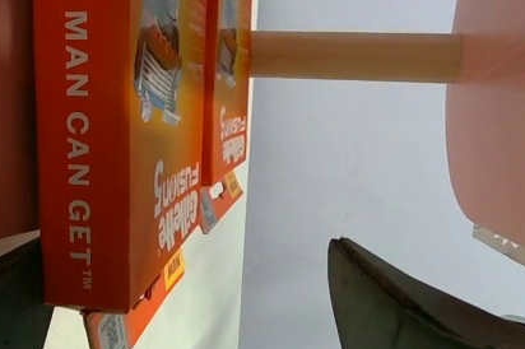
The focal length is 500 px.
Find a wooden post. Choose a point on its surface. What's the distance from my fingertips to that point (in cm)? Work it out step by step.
Where the fingertips would meet: pixel (195, 245), depth ≈ 14.9 cm
Wooden post: pixel (335, 55), depth ≈ 30.3 cm
Forward = object depth - fingertip depth = 30.3 - 14.9 = 15.4 cm
Right of the fingertips ≈ 8.0 cm
Down from the fingertips ≈ -9.7 cm
Distance = √(forward² + right² + down²) = √(15.4² + 8.0² + (-9.7)²) = 19.9 cm
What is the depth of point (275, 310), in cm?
76.3
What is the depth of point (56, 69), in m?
0.12
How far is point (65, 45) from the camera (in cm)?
12.2
